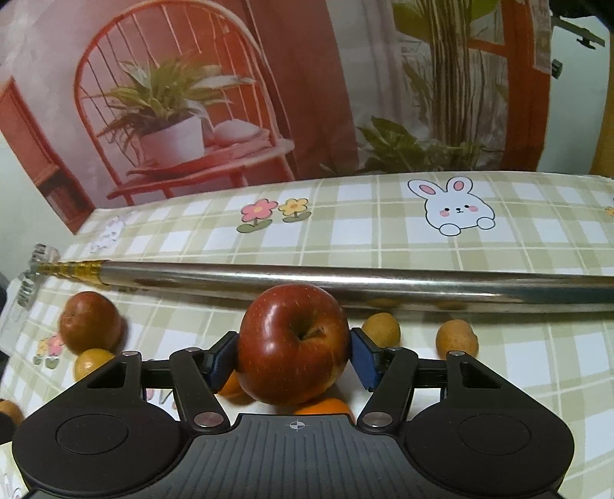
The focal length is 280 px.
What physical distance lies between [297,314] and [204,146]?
0.484 m

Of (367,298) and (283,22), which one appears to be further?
(283,22)

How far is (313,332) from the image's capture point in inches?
4.75

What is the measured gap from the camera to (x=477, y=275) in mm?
158

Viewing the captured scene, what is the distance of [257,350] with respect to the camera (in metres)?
0.111

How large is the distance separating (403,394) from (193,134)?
544 millimetres

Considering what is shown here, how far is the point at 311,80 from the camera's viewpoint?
38.8 centimetres

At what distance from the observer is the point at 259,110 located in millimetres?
437

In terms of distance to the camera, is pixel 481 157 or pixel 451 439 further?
pixel 481 157

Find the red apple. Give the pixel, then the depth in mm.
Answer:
(292,342), 113 mm

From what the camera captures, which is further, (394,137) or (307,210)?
(394,137)

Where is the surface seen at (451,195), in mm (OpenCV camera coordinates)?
(160, -74, 252)

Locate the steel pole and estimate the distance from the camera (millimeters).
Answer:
(345, 282), 187 millimeters

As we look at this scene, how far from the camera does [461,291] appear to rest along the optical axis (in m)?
0.159

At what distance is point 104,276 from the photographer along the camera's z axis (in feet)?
0.925

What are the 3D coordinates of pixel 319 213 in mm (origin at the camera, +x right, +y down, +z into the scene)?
(25, -53, 280)

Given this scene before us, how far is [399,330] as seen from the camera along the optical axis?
0.168 meters

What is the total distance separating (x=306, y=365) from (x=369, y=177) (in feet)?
0.833

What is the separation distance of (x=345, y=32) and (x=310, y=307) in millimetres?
419
